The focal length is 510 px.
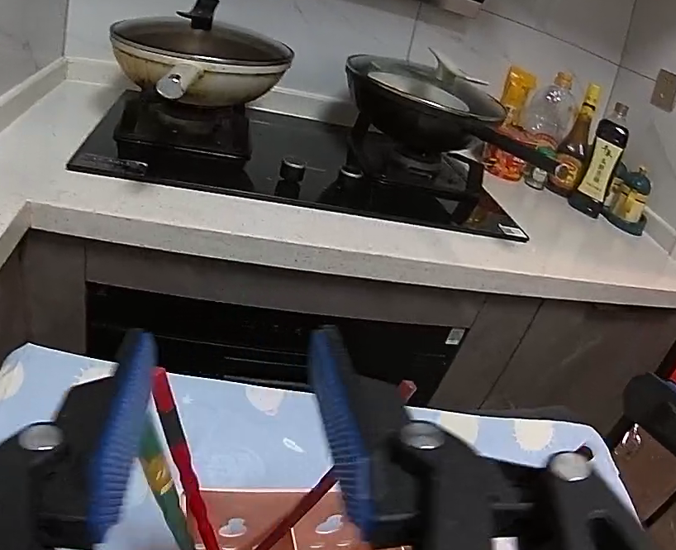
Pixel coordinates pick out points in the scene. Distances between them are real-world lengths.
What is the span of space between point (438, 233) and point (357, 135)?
0.345 metres

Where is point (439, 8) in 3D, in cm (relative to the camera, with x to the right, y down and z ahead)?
(26.2, -60.1, 105.7)

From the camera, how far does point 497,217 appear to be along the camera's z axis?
88.8cm

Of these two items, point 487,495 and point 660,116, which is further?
point 660,116

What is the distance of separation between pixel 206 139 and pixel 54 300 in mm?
366

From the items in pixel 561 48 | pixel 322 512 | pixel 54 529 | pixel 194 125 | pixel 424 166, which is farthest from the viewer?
pixel 561 48

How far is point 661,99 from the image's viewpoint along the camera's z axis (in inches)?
42.41

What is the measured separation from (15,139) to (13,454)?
0.781 metres

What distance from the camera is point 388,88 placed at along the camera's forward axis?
80.3 cm

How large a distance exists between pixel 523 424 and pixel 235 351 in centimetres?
42.3

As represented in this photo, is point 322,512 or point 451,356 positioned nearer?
point 322,512

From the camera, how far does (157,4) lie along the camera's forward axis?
93.5 centimetres

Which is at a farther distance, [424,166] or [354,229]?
[424,166]

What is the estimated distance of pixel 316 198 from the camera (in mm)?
753

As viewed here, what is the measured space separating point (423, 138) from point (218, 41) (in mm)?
386

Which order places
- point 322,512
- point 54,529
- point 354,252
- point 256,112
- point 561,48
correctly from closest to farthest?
point 54,529 → point 322,512 → point 354,252 → point 256,112 → point 561,48

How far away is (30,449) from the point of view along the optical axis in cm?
6.8

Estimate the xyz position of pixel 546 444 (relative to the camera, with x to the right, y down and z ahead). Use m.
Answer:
(0.247, 0.197, 0.532)

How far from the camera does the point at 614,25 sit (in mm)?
1153

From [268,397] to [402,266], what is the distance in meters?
0.306

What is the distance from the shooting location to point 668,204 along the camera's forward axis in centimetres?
106.9

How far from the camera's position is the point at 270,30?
1.018 meters

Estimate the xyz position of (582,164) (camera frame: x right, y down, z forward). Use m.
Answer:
(0.594, -0.238, 1.098)
